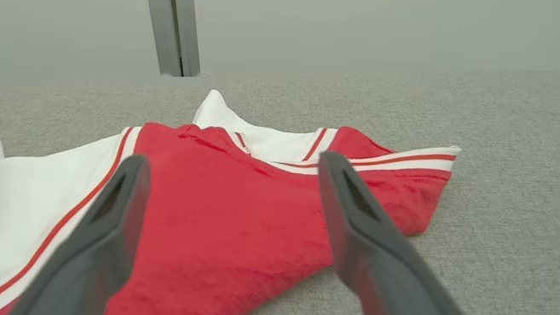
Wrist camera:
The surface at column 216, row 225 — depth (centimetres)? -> The camera is 21.9 centimetres from the surface at column 216, row 225.
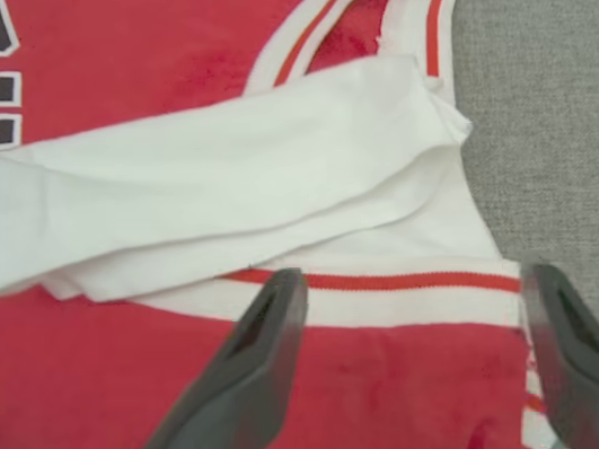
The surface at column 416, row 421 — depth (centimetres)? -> The camera is 12.3 centimetres from the surface at column 416, row 421.
